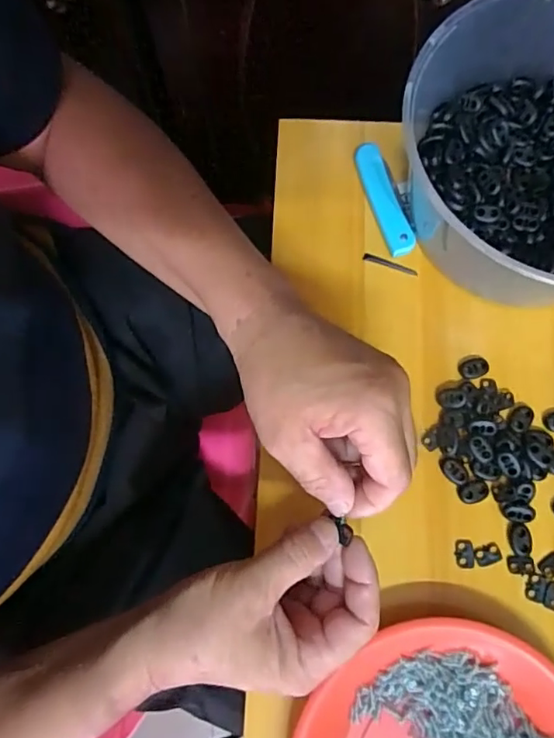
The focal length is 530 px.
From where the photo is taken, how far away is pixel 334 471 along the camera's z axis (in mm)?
287

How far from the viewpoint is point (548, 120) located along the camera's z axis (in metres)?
0.429

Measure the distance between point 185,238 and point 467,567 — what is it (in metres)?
0.290

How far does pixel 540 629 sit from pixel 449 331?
0.711 feet

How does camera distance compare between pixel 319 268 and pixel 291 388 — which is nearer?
pixel 291 388

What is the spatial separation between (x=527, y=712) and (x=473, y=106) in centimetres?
43.8

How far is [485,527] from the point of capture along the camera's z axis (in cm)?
37.4

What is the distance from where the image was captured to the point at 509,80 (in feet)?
1.408

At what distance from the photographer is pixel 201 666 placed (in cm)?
27.1

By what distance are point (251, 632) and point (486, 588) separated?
186mm

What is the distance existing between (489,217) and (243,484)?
1.157ft

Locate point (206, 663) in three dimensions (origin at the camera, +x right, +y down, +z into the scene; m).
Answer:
(-0.036, 0.150, 0.270)

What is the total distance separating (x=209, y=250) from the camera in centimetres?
30.7

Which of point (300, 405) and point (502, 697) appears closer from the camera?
point (300, 405)

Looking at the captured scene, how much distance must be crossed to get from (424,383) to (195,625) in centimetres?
23.7

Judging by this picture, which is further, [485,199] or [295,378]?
[485,199]

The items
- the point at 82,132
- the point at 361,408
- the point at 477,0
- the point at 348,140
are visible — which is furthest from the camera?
the point at 348,140

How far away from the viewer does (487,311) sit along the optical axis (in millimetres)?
413

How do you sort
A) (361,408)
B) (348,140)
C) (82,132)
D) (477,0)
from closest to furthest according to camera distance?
(361,408)
(82,132)
(477,0)
(348,140)

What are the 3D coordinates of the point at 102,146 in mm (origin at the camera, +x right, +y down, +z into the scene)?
(-105, -133, 319)

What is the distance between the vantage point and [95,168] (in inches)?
12.67

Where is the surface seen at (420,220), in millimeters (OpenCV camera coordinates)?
(113, -116, 415)

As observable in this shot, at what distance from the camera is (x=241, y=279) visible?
0.298 metres
